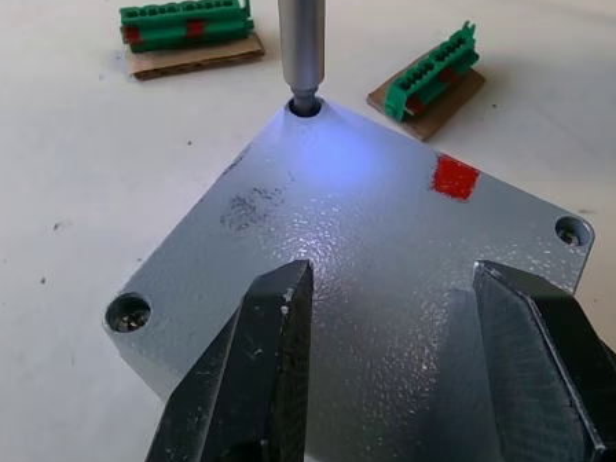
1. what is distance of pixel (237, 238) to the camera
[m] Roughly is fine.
0.11 metres
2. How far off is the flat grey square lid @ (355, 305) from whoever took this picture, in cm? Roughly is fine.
10 centimetres
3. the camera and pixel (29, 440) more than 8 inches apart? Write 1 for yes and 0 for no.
0
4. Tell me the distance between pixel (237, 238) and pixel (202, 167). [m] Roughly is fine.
0.08 metres
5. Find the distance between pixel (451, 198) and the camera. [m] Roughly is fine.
0.12 metres
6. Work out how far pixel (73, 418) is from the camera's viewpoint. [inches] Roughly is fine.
6 inches
